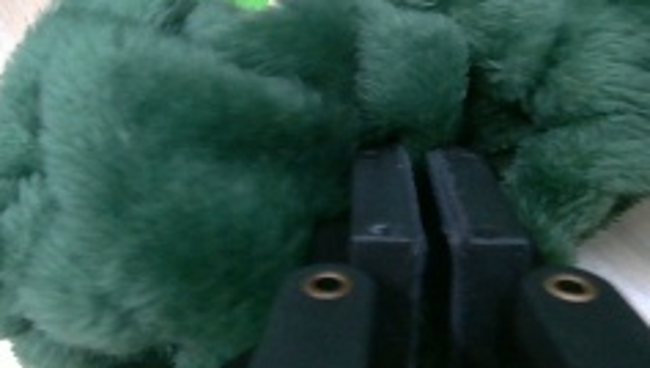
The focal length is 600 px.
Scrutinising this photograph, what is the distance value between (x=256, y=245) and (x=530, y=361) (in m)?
0.037

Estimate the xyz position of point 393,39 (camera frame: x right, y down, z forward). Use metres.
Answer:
(0.010, -0.021, 0.086)

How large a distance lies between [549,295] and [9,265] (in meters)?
0.069

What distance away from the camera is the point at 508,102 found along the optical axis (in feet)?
0.306

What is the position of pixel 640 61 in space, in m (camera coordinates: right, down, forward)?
(0.045, -0.017, 0.081)

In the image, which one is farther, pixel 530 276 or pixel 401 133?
pixel 401 133

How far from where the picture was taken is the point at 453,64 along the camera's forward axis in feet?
0.288

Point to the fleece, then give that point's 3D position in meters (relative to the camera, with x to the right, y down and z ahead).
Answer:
(185, 174), at (-0.018, -0.001, 0.078)

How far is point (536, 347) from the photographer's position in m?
0.063

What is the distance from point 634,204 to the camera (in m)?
0.114

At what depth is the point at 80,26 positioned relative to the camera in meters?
0.078

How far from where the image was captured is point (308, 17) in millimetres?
83

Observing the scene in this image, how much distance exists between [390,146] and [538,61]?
0.085ft

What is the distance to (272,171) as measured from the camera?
0.273 feet

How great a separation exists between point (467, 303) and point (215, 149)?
0.038 m

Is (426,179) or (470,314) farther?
(426,179)

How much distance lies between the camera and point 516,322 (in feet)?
0.225
